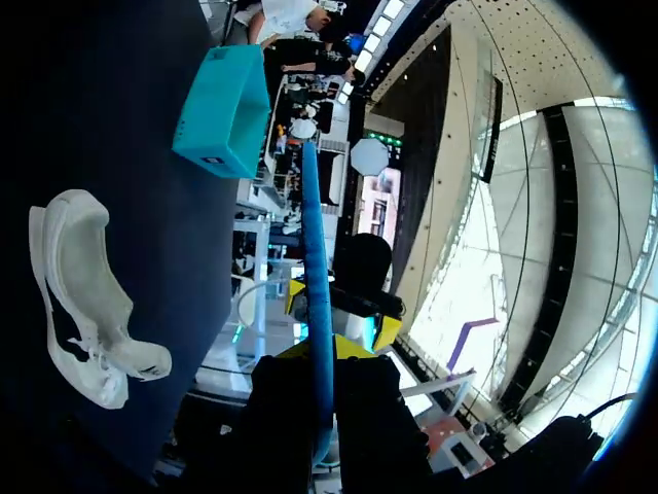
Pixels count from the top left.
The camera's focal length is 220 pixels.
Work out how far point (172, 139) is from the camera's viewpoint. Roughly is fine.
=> 1 ft
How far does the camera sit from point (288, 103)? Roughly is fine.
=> 6 ft
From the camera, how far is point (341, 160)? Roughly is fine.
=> 22 ft
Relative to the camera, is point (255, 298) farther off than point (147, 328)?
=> yes
